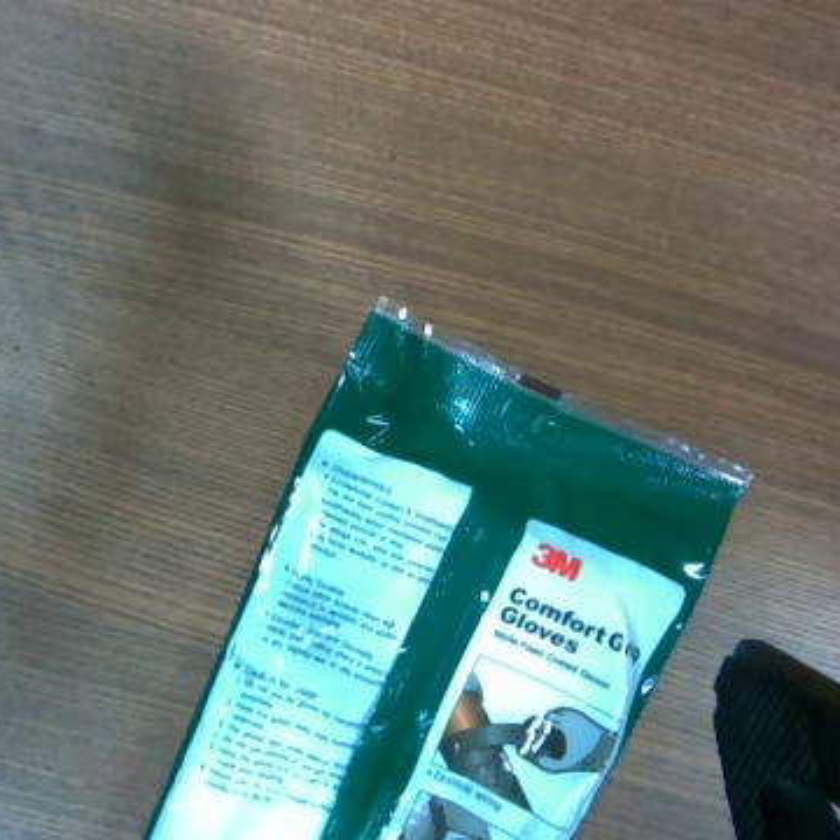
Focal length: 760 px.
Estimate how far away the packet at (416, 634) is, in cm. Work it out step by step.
Real size ≈ 13.2 cm
Endpoints: (257, 564), (631, 729)
Size in the image = √((631 − 257)² + (729 − 564)²) = 409 px
Distance = focal length × real size ÷ size in the image = 760 × 13.2 ÷ 409 = 24.5 cm
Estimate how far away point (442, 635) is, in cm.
24.0
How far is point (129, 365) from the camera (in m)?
0.253
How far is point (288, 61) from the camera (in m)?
0.260
